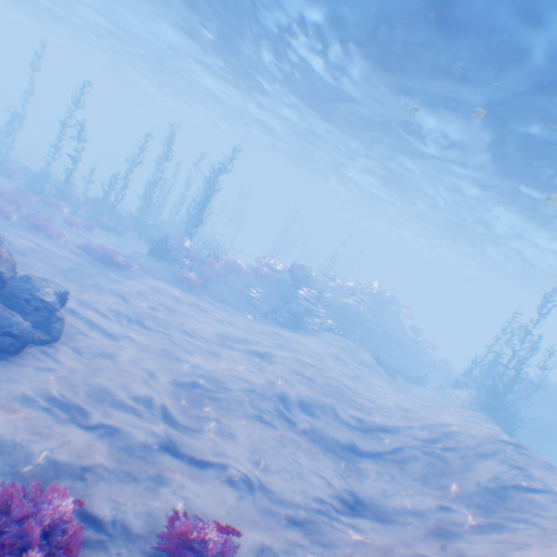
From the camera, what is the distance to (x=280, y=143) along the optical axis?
43.0m

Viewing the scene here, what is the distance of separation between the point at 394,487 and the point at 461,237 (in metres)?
37.4

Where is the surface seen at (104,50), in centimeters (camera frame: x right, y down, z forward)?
(-1864, -2406, 4291)

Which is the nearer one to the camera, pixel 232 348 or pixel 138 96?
pixel 232 348

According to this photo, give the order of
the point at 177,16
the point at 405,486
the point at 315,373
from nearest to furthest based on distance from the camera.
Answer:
the point at 405,486 → the point at 315,373 → the point at 177,16

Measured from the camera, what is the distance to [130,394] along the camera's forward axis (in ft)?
30.2

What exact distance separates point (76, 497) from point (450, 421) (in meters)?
11.1

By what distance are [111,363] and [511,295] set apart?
73065 millimetres

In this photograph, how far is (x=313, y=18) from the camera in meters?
15.8

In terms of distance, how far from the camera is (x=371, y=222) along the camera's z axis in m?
69.2

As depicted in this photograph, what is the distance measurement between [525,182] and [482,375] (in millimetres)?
11124

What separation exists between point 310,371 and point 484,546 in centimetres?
763

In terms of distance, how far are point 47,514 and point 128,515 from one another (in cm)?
149

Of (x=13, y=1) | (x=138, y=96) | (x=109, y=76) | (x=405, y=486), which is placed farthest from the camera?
(x=138, y=96)

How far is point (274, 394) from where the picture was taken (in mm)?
11800

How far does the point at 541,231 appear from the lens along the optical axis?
2676cm

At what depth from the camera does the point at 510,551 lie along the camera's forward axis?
6795 mm

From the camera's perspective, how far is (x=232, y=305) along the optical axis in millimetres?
22201

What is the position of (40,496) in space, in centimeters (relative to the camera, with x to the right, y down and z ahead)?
(-336, 308, 532)

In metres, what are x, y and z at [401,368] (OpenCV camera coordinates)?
(9.19, 6.84, 30.03)

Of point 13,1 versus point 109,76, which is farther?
point 109,76

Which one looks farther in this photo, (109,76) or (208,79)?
(109,76)

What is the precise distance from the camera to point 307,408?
11749 millimetres
